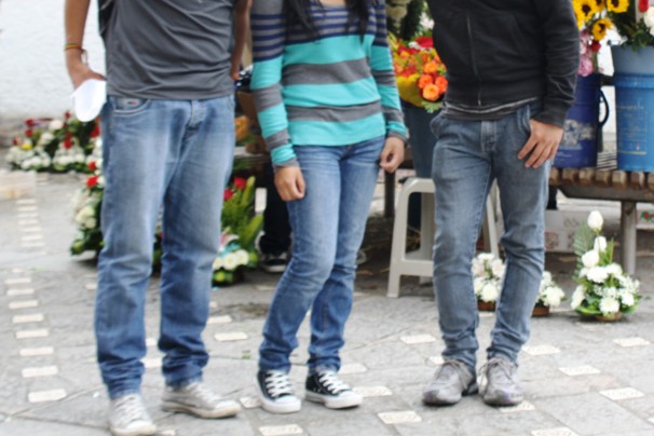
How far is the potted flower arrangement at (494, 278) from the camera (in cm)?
518.8
